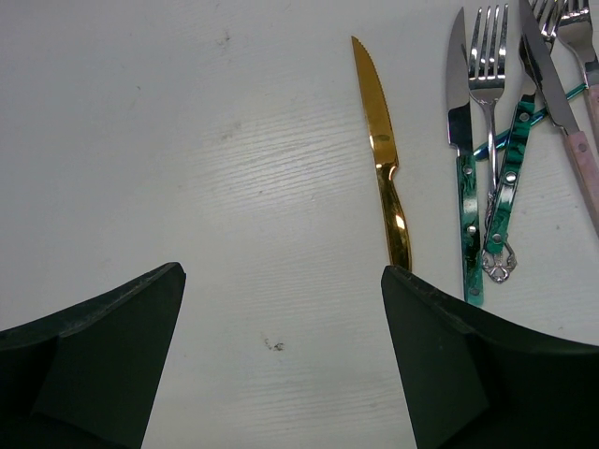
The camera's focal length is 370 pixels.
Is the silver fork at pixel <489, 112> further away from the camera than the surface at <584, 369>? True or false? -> true
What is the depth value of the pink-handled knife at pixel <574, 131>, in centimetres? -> Roughly 26.4 cm from the viewpoint.
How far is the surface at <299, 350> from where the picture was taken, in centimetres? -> About 29.8 cm from the camera.
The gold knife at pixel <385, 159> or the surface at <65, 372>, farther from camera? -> The gold knife at pixel <385, 159> is further.
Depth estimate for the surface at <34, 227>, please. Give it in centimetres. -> About 35.4 cm from the camera.
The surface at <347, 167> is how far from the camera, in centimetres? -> Estimated at 30.0 cm.
